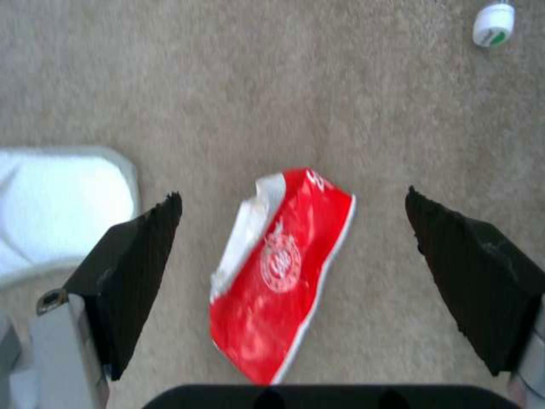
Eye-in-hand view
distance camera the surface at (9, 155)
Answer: 256 millimeters
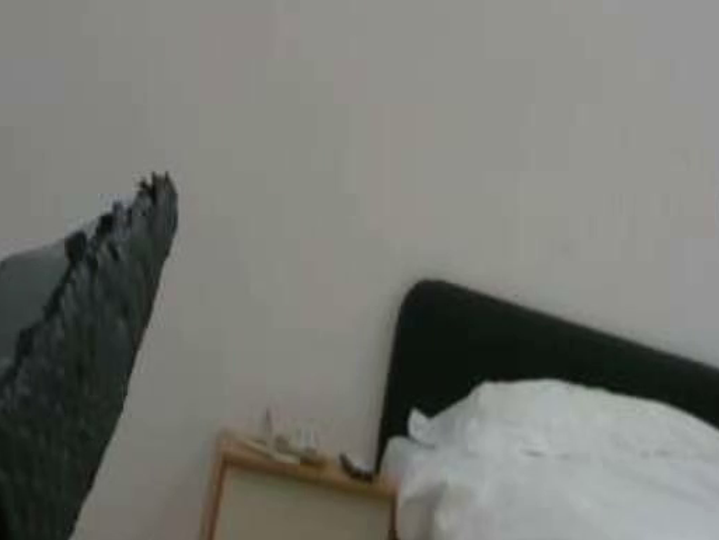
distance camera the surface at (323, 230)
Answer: 1757 millimeters
